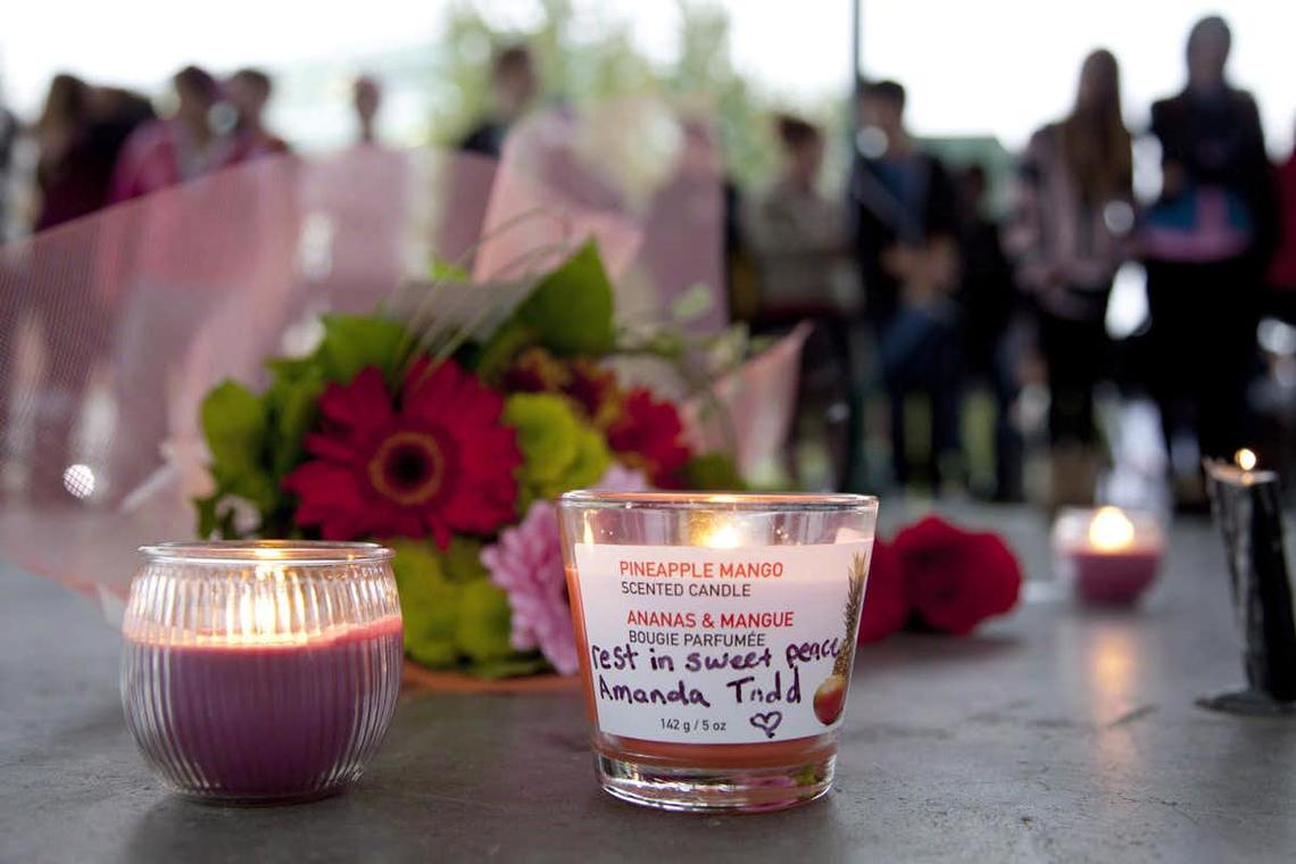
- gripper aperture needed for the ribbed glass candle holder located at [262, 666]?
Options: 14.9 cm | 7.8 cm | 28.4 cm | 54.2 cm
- 7.8 cm
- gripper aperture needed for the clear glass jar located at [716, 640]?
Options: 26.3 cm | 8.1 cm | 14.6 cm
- 8.1 cm
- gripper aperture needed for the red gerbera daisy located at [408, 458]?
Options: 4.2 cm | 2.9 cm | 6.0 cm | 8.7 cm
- 8.7 cm
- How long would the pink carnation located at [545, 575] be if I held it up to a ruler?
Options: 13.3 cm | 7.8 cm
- 7.8 cm
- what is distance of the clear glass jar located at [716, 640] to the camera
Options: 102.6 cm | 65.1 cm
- 65.1 cm
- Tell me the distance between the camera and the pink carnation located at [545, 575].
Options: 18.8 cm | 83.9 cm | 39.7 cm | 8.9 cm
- 83.9 cm
